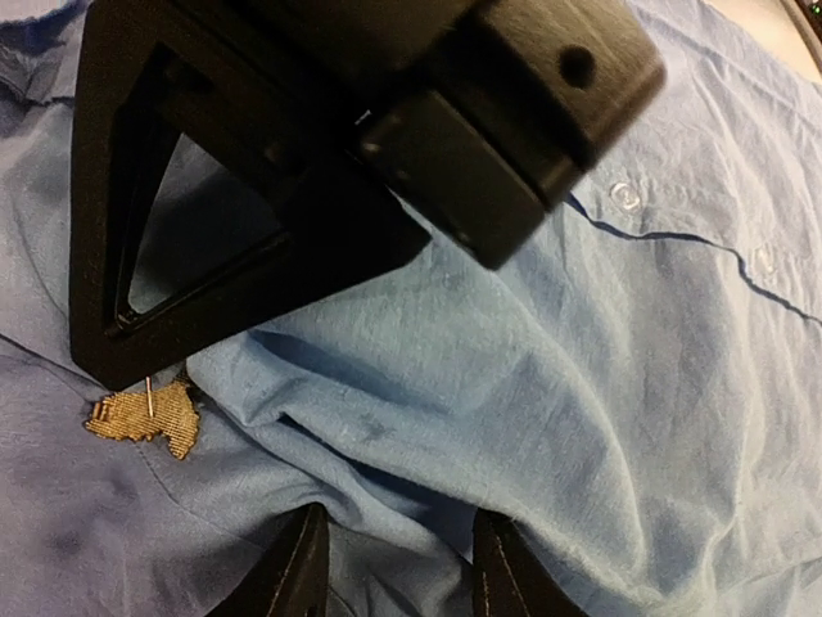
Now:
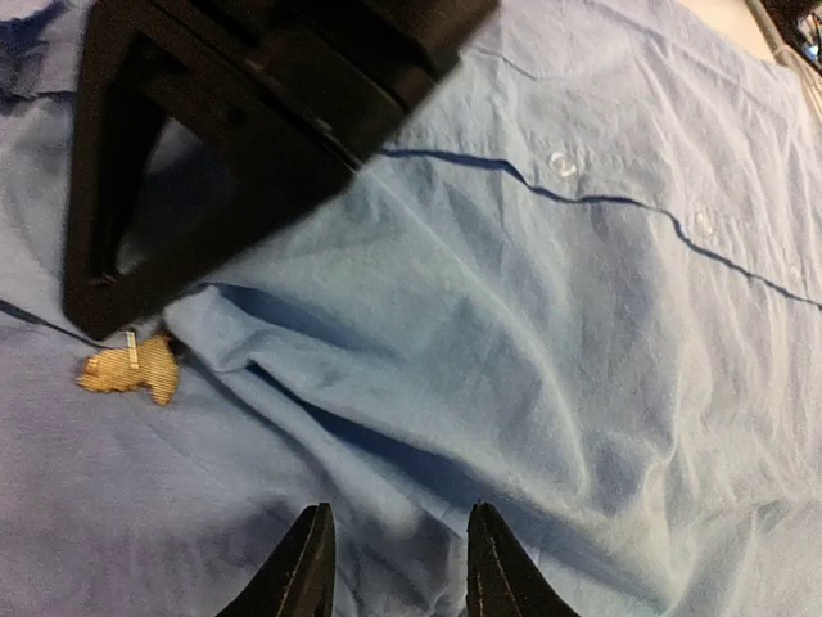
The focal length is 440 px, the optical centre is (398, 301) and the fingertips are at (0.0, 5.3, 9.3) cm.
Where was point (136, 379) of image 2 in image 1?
[152, 428]
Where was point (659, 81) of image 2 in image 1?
[717, 104]
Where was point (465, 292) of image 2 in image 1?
[530, 348]
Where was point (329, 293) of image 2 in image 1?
[375, 345]
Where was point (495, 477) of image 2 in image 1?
[551, 545]
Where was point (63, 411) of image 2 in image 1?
[69, 457]
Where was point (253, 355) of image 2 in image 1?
[286, 408]
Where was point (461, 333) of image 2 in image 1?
[522, 391]
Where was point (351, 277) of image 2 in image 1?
[400, 326]
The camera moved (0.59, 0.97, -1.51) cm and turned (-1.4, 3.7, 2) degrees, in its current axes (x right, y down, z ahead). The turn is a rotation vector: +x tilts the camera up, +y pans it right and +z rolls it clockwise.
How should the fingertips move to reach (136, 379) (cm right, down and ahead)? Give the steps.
In image 1: (152, 428)
Lens distortion: too large to triangulate
Estimated depth ≈ 10.2 cm
Right of the camera ≈ -7.0 cm
Down from the camera ≈ 2.1 cm
Offset = (right, down, depth) - fingertips = (-7.0, 2.1, 10.2) - (0.0, 5.3, 9.3) = (-7.0, -3.2, 0.9) cm
Between the fingers? no
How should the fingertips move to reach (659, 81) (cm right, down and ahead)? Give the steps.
In image 1: (717, 104)
Lens distortion: too large to triangulate
Estimated depth ≈ 18.8 cm
Right of the camera ≈ 14.1 cm
Down from the camera ≈ -11.9 cm
Offset = (right, down, depth) - fingertips = (14.1, -11.9, 18.8) - (0.0, 5.3, 9.3) = (14.1, -17.2, 9.5) cm
Between the fingers? no
